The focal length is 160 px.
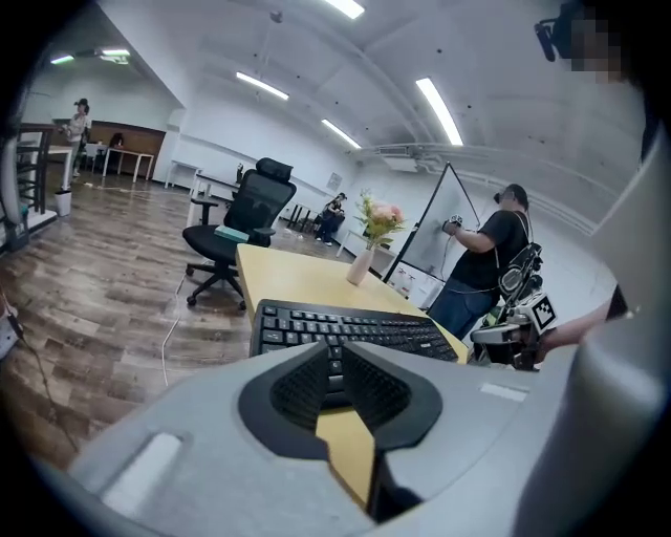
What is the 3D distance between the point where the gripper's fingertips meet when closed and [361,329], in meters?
0.164

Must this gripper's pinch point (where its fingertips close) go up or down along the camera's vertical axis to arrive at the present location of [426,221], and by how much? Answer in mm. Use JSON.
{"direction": "up", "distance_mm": 422}

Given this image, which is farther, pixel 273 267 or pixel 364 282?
pixel 364 282

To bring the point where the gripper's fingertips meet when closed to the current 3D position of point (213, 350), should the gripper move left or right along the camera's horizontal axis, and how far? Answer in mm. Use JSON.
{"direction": "left", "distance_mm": 722}

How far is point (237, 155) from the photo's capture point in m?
3.467

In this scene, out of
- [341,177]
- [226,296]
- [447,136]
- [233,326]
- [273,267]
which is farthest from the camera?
[341,177]

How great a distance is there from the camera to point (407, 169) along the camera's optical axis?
11.592 feet

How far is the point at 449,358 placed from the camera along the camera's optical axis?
0.287 meters

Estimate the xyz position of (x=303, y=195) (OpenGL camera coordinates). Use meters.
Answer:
(-1.070, 2.424, -5.067)

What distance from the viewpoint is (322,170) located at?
4.857m

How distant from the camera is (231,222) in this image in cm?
125.3

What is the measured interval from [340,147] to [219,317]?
583.2 centimetres

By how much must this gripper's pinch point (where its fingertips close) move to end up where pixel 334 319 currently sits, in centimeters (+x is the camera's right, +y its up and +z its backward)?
(-0.8, -3.4, -14.4)

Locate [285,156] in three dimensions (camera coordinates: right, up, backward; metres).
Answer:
(-1.481, 3.313, -4.094)

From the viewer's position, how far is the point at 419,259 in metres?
1.359

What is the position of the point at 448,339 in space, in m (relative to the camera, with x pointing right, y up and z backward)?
(0.400, -0.257, -0.461)

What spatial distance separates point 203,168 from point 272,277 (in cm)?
524.8

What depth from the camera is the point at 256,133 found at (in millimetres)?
3349

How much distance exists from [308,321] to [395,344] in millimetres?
169

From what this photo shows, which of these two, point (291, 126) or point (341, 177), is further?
point (341, 177)

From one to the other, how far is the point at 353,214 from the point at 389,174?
172.2 centimetres

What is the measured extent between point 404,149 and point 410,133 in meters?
0.426

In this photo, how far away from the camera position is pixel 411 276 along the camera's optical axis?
315.4 cm

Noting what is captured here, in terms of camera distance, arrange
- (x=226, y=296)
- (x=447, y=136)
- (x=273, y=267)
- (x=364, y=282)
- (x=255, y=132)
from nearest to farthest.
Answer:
(x=273, y=267)
(x=364, y=282)
(x=226, y=296)
(x=447, y=136)
(x=255, y=132)

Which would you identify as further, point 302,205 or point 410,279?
point 302,205

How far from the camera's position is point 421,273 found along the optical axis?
2.993 meters

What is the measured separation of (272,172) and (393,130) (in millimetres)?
3644
